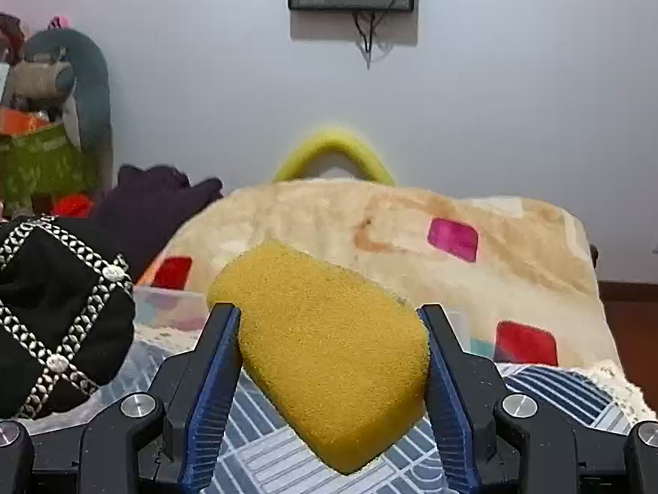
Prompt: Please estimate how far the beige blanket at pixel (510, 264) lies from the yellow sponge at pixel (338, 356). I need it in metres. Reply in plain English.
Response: The distance separating the beige blanket at pixel (510, 264) and the yellow sponge at pixel (338, 356) is roughly 0.666 meters.

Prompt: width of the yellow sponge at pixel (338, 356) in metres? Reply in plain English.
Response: The real width of the yellow sponge at pixel (338, 356) is roughly 0.039 meters.

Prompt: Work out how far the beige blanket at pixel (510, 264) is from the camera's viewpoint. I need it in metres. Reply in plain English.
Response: Looking through the camera, the beige blanket at pixel (510, 264) is about 0.698 meters away.

